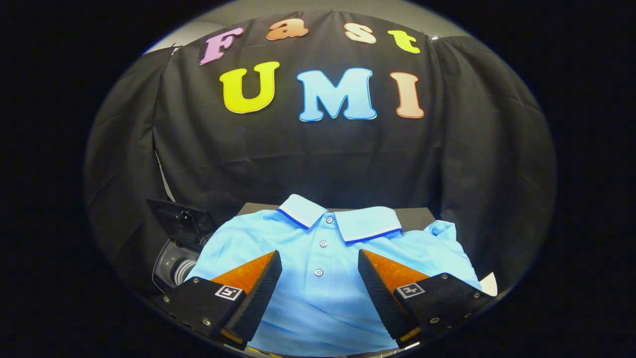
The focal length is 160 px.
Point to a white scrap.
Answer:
(489, 284)

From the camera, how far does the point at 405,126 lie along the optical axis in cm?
67.4

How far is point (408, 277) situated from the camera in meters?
0.086

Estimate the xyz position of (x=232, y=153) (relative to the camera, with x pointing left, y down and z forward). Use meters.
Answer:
(0.476, -0.193, 0.754)

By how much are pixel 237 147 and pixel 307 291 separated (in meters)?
0.826

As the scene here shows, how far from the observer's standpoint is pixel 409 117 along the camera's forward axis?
64.8cm

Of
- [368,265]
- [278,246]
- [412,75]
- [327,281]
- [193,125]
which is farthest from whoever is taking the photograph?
[193,125]

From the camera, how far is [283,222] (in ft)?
0.731

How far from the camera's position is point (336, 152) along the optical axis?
0.778 m

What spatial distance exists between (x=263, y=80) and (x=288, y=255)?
84.5 centimetres

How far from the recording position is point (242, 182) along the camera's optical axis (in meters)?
0.837

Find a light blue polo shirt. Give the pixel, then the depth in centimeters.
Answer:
(318,278), 14.6 centimeters

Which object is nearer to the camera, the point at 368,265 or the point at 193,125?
the point at 368,265

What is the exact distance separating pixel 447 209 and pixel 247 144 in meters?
1.107

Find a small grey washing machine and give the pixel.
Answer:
(174, 268)

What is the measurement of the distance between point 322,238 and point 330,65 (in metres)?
0.808

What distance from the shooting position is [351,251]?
0.173 m

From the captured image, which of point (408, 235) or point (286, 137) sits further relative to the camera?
point (286, 137)

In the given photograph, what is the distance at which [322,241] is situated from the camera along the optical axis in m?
0.187

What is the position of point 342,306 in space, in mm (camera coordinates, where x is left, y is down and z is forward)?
(-19, 135, 115)
